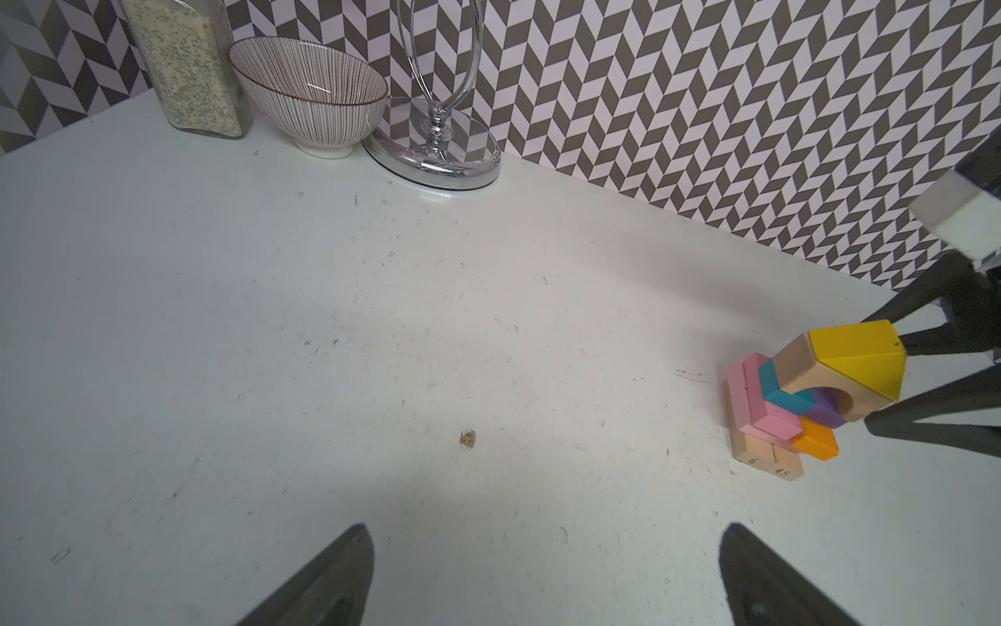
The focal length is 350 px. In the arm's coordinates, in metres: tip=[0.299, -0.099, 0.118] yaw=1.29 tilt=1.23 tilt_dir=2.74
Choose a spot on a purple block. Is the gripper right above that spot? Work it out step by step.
Purple block: pixel (829, 406)
Spot straight below the gripper: (471, 605)
Error right in the picture ≈ 0.232 m
Error up in the picture ≈ 0.109 m
Picture right, in the arm's axes = (cos(yaw), sin(yaw)) = (cos(1.29), sin(1.29)) = (0.277, 0.961)
Picture up, in the arm's axes = (-sin(yaw), cos(yaw)) = (-0.961, 0.277)
Move = error right × picture right + error up × picture up = 0.232 × (0.277, 0.961) + 0.109 × (-0.961, 0.277) = (-0.040, 0.253) m
Target = tip + move = (0.299, -0.099) + (-0.040, 0.253) = (0.259, 0.154) m
Distance to move = √((-0.040)² + 0.253²) = 0.256 m
Lined up (within 0.02 m)? 0.256 ≥ 0.02, so no
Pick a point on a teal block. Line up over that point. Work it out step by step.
Teal block: pixel (780, 398)
Spot straight below the gripper: (471, 605)
Error right in the picture ≈ 0.200 m
Error up in the picture ≈ 0.115 m
Picture right, in the arm's axes = (cos(yaw), sin(yaw)) = (cos(1.29), sin(1.29)) = (0.277, 0.961)
Picture up, in the arm's axes = (-sin(yaw), cos(yaw)) = (-0.961, 0.277)
Move = error right × picture right + error up × picture up = 0.200 × (0.277, 0.961) + 0.115 × (-0.961, 0.277) = (-0.055, 0.224) m
Target = tip + move = (0.299, -0.099) + (-0.055, 0.224) = (0.244, 0.125) m
Distance to move = √((-0.055)² + 0.224²) = 0.231 m
Lined up before the move (within 0.02 m)? 0.231 ≥ 0.02, so no
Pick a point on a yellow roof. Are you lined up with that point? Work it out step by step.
Yellow roof: pixel (861, 355)
Spot straight below the gripper: (471, 605)
Error right in the picture ≈ 0.219 m
Error up in the picture ≈ 0.117 m
Picture right, in the arm's axes = (cos(yaw), sin(yaw)) = (cos(1.29), sin(1.29)) = (0.277, 0.961)
Picture up, in the arm's axes = (-sin(yaw), cos(yaw)) = (-0.961, 0.277)
Move = error right × picture right + error up × picture up = 0.219 × (0.277, 0.961) + 0.117 × (-0.961, 0.277) = (-0.052, 0.243) m
Target = tip + move = (0.299, -0.099) + (-0.052, 0.243) = (0.247, 0.144) m
Distance to move = √((-0.052)² + 0.243²) = 0.249 m
Lined up (within 0.02 m)? 0.249 ≥ 0.02, so no
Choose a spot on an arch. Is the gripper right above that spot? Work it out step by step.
Arch: pixel (812, 360)
Spot straight below the gripper: (471, 605)
Error right in the picture ≈ 0.199 m
Error up in the picture ≈ 0.122 m
Picture right, in the arm's axes = (cos(yaw), sin(yaw)) = (cos(1.29), sin(1.29)) = (0.277, 0.961)
Picture up, in the arm's axes = (-sin(yaw), cos(yaw)) = (-0.961, 0.277)
Move = error right × picture right + error up × picture up = 0.199 × (0.277, 0.961) + 0.122 × (-0.961, 0.277) = (-0.062, 0.225) m
Target = tip + move = (0.299, -0.099) + (-0.062, 0.225) = (0.237, 0.126) m
Distance to move = √((-0.062)² + 0.225²) = 0.233 m
Lined up (within 0.02 m)? 0.233 ≥ 0.02, so no
